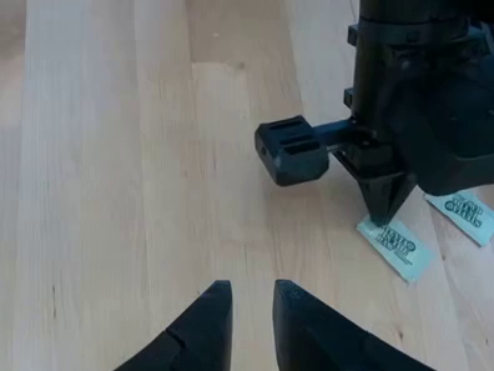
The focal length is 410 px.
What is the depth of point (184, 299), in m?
0.292
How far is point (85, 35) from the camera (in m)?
0.348
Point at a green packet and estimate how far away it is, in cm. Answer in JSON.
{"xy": [392, 239], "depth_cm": 32.1}
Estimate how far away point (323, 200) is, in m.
0.326
